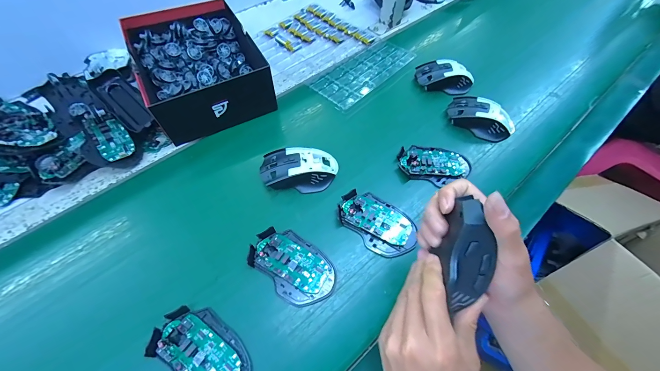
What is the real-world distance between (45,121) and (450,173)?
65.5cm

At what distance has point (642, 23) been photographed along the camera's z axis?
70.8 centimetres

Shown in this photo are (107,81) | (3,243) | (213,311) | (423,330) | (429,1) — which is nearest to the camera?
(423,330)

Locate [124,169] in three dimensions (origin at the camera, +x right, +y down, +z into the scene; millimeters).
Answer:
(-320, -25, 433)

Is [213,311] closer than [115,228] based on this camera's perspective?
Yes

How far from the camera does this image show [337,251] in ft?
1.23

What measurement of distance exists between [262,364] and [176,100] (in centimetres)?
36.9

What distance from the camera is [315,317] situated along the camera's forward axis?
1.088 feet

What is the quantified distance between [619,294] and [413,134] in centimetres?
50.2

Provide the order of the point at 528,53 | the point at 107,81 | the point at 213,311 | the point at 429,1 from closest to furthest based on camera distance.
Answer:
the point at 213,311
the point at 107,81
the point at 429,1
the point at 528,53

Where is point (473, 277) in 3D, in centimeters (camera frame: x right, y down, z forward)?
(11.8, 7.6, 23.0)

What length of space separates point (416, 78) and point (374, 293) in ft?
1.37

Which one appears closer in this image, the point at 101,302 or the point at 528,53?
the point at 101,302

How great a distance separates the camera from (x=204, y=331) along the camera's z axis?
1.035 ft

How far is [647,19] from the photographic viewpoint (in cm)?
71.1

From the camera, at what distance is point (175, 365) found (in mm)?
294

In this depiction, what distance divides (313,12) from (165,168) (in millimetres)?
488

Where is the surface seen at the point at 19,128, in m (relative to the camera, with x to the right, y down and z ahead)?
(-0.484, -0.089, 0.433)

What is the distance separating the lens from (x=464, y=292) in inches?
9.18

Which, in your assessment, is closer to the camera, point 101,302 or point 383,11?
point 101,302

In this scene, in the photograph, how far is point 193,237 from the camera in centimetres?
42.2

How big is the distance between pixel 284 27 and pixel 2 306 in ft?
2.15

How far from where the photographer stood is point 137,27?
1.641 ft
